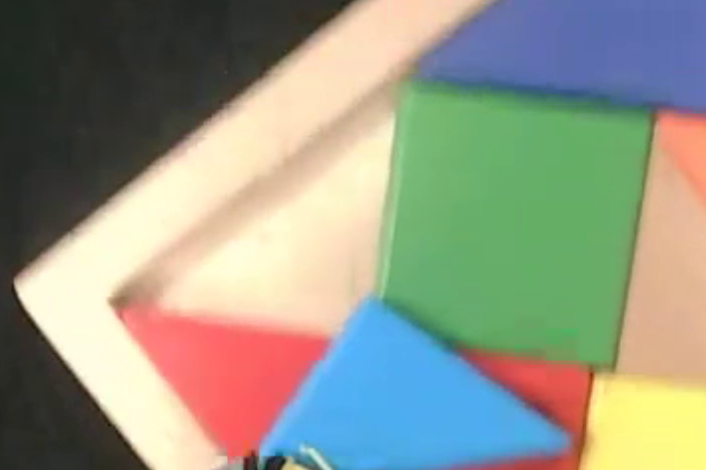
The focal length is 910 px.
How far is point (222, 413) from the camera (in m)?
0.134
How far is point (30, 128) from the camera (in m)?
0.139
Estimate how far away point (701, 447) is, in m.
0.131
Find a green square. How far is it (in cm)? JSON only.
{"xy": [511, 224], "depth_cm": 13.1}
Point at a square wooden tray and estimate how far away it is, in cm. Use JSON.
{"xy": [68, 305], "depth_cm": 13.5}
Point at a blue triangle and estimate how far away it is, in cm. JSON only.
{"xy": [407, 405], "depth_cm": 12.8}
